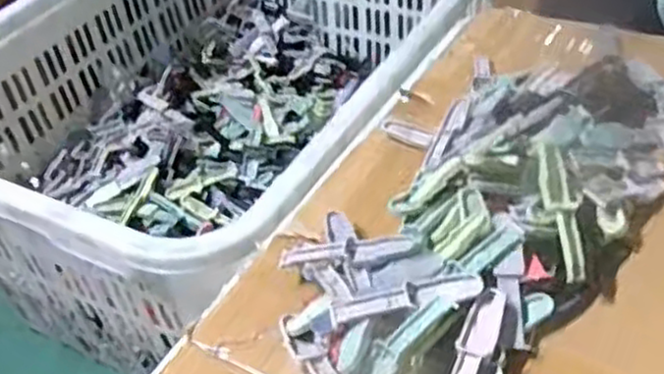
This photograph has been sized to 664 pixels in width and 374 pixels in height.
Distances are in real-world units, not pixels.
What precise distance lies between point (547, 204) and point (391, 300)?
0.141 metres

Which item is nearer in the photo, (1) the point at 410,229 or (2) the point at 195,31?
(1) the point at 410,229

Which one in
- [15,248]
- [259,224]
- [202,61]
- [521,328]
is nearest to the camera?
[521,328]

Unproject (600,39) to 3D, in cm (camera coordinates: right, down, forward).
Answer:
(28.7, -15.7, 80.1)

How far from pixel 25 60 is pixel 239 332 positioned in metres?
0.681

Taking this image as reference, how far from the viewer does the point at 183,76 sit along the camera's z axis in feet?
4.182

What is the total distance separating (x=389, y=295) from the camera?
1.682ft

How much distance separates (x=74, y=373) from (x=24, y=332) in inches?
4.98

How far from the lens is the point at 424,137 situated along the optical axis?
2.328 ft

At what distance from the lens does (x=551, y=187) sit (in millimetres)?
557

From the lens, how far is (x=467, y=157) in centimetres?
58.4

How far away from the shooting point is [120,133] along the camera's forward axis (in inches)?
44.91

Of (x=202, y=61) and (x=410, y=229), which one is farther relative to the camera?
(x=202, y=61)

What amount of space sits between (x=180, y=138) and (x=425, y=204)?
2.210 ft

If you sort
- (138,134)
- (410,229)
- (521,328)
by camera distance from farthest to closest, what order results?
(138,134) → (410,229) → (521,328)

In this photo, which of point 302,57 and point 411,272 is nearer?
point 411,272

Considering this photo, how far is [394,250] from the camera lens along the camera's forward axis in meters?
0.550

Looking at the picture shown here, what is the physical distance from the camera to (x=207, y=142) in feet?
3.877

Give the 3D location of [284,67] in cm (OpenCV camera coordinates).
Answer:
(-8.5, -21.4, 133.5)

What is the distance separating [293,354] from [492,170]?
208 mm

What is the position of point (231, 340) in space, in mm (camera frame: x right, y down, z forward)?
(-74, 113, 547)

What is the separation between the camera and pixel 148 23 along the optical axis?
49.16 inches

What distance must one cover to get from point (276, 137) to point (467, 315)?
72.5 cm
